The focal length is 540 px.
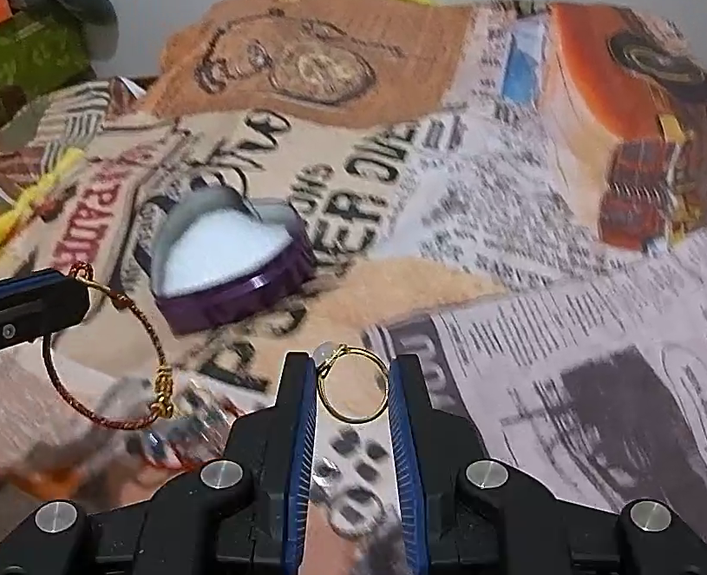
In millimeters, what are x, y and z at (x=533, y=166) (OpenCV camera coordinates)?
(153, -100, 426)

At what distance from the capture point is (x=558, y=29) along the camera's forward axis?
0.632 metres

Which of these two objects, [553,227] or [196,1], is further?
[196,1]

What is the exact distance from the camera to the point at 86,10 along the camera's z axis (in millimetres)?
1412

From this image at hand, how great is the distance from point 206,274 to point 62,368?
0.110 meters

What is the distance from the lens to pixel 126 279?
0.353 m

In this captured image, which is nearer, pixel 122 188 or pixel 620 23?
pixel 122 188

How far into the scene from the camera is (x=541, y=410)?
24.4 centimetres

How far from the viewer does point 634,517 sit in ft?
0.215

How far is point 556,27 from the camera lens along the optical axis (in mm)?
635

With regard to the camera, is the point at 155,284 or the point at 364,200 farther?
the point at 364,200

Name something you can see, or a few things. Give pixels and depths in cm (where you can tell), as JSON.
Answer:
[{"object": "bed", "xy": [664, 361], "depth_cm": 25.7}, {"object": "red beaded bracelet", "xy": [105, 353]}, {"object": "open heart-shaped tin", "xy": [226, 266], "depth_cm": 31.8}, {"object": "gold ring", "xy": [352, 385]}]

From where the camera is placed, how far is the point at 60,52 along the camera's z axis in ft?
4.752

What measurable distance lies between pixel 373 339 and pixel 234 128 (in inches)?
12.79

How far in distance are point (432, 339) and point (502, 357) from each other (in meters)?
0.038

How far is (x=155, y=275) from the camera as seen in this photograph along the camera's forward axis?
0.307 meters

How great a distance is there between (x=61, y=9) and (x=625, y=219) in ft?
5.803

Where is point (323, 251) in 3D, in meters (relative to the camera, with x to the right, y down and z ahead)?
(-0.020, -0.023, 0.349)
